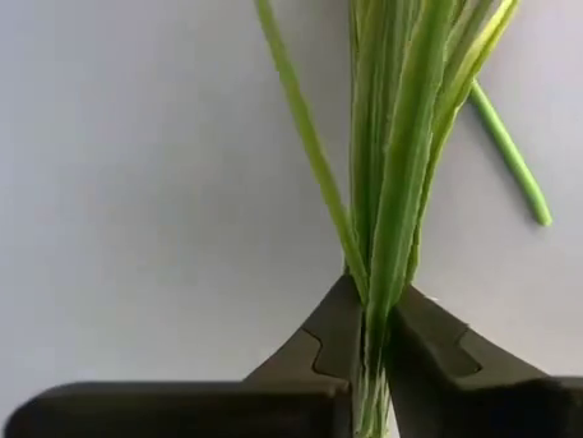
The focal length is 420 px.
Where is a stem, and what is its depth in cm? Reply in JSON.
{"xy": [512, 157], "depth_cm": 13.5}
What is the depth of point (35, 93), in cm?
12.9
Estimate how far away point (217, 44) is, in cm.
12.7
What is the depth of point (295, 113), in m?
0.132
